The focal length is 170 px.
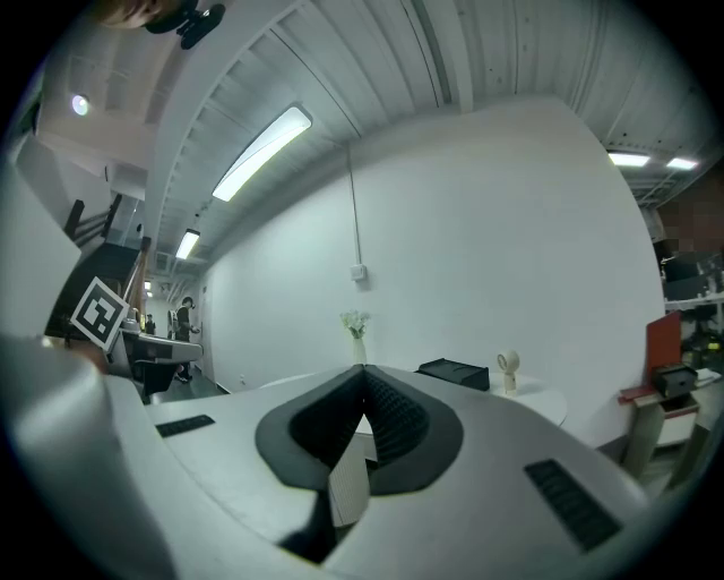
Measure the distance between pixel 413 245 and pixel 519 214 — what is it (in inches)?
21.51

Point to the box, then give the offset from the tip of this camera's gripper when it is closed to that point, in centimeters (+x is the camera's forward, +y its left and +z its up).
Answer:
[455, 373], offset (41.8, -31.3, -24.9)

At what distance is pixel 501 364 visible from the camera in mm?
414

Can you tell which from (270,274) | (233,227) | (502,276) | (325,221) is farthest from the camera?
(233,227)

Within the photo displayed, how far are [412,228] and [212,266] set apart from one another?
3.622 meters

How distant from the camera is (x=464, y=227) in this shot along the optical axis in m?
0.734

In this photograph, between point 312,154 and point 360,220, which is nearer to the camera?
point 360,220

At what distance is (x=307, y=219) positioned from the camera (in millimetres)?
1271

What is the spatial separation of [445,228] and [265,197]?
197.1 cm

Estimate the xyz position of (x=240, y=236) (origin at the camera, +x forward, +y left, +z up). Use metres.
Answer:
(1.944, 1.723, 0.686)

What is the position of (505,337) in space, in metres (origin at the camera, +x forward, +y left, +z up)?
(0.612, -0.596, -0.218)

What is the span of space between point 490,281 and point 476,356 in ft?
1.114

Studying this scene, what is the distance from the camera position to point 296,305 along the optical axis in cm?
123.6

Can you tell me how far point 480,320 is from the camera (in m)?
0.673

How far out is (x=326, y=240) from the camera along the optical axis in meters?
1.144

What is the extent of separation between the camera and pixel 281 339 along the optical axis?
1309 mm

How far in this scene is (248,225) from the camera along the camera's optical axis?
6.035ft

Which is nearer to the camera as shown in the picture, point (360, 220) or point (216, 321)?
point (360, 220)
